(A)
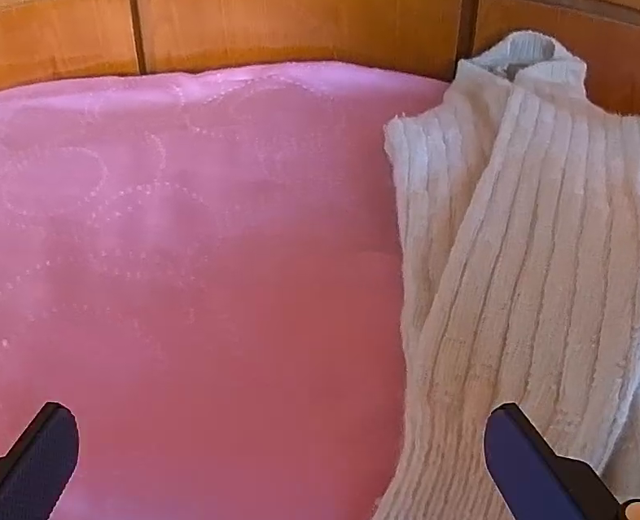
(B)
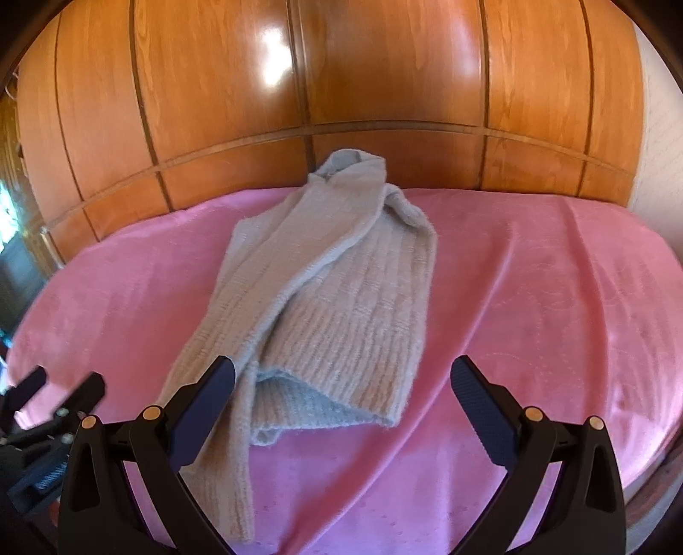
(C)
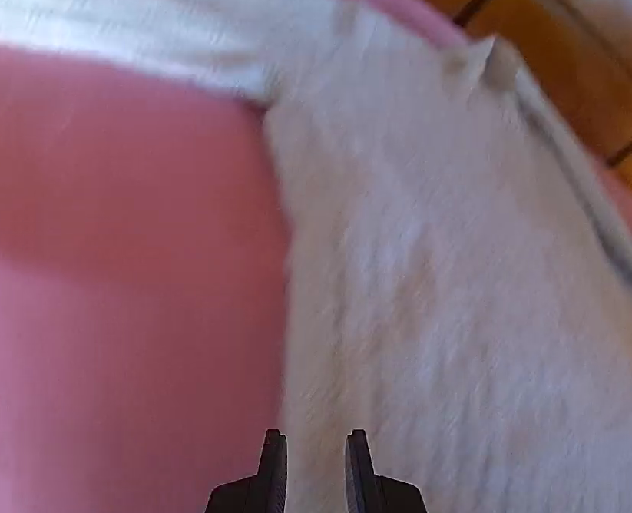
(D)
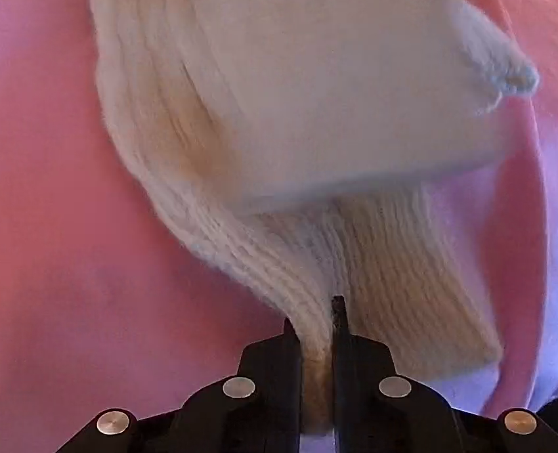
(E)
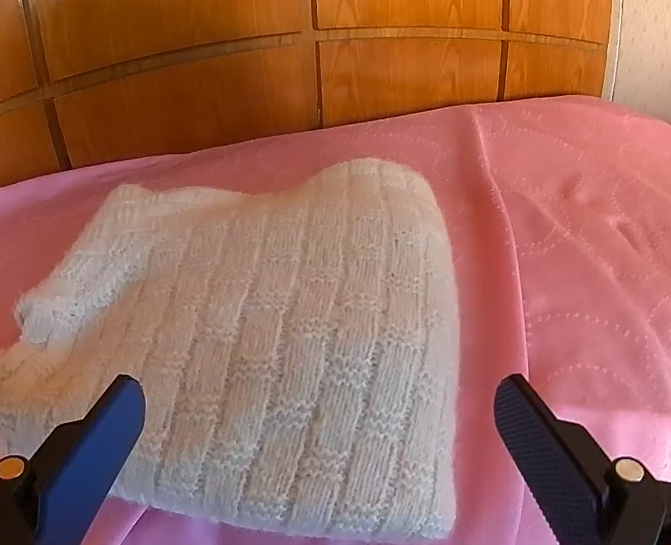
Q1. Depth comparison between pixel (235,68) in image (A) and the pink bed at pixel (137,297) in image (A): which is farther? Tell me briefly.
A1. Farther: pixel (235,68) in image (A)

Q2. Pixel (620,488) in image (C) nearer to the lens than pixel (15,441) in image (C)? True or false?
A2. false

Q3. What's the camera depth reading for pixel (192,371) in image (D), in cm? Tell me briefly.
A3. It's 11.2 centimeters away.

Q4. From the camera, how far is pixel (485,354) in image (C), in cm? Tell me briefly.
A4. 21.9 centimeters, roughly.

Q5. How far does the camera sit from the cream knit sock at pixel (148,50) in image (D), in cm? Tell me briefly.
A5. About 16.8 centimeters.

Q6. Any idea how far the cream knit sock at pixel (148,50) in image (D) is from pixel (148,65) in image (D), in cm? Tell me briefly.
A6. roughly 1.0 centimeters

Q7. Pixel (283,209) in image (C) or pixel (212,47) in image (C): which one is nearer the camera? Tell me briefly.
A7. Pixel (283,209) in image (C) is nearer.

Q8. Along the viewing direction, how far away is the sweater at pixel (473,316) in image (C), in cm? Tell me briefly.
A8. Looks like 22.9 centimeters.

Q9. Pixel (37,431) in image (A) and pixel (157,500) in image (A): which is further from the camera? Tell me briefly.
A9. Pixel (157,500) in image (A), by depth.

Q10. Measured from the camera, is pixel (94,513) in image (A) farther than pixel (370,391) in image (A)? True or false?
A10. false

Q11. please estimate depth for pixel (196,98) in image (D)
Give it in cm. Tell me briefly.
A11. Estimated at 15.2 centimeters.

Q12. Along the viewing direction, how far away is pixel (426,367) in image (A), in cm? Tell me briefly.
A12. 20.6 centimeters, roughly.

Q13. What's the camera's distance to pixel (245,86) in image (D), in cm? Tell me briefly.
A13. It's roughly 14.5 centimeters from the lens.

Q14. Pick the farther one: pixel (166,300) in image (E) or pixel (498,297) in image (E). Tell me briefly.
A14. Pixel (498,297) in image (E) is the more distant one.

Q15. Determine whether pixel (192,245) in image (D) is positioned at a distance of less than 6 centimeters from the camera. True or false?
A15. false

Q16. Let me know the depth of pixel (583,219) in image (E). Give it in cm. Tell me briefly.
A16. The camera is 39.8 centimeters from pixel (583,219) in image (E).

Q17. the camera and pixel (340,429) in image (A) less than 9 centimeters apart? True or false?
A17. false

